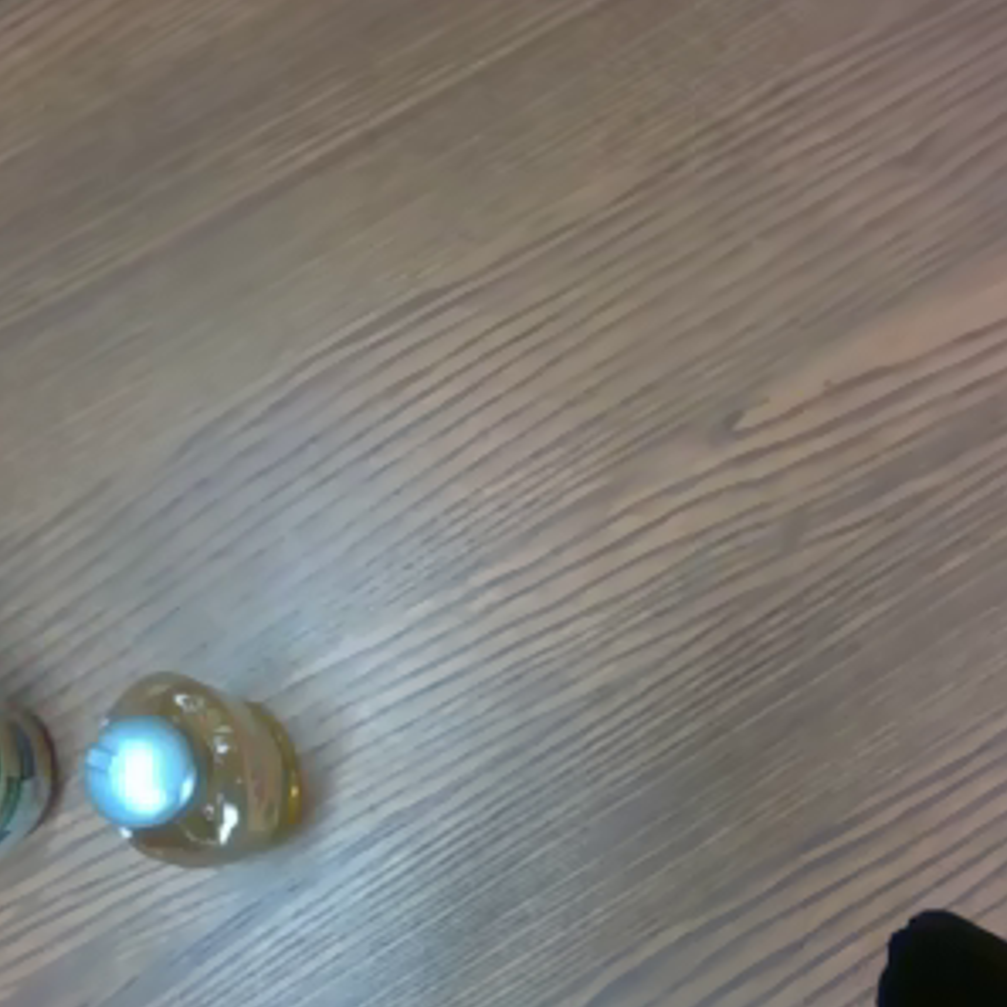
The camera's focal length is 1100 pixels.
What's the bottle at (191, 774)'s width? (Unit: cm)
6.1 centimeters
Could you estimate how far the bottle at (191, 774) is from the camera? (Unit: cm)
36.6 centimeters
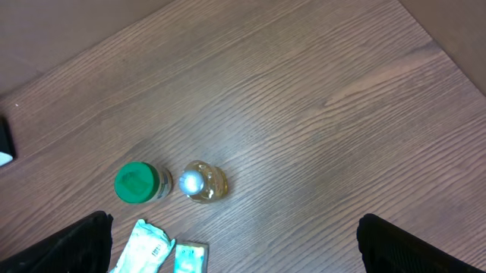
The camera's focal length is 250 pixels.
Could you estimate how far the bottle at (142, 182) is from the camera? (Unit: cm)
38.6 centimeters
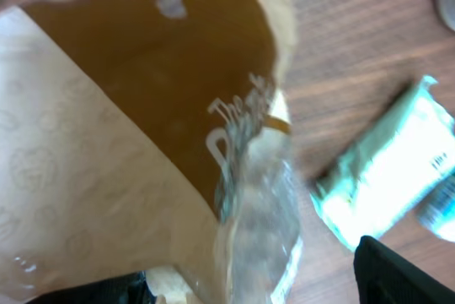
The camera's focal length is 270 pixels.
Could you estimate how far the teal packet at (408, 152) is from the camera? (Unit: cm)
18.4 centimeters
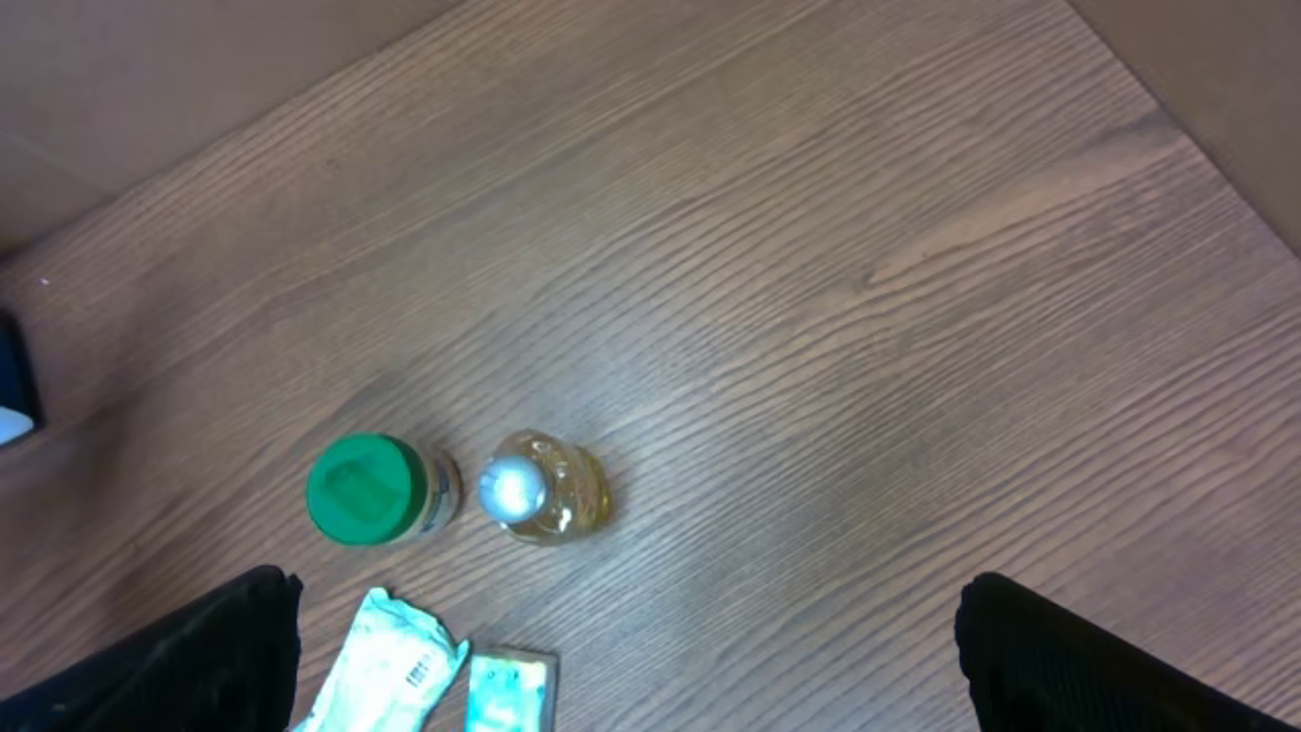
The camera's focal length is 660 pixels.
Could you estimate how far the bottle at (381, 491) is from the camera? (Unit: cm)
38.5 centimeters
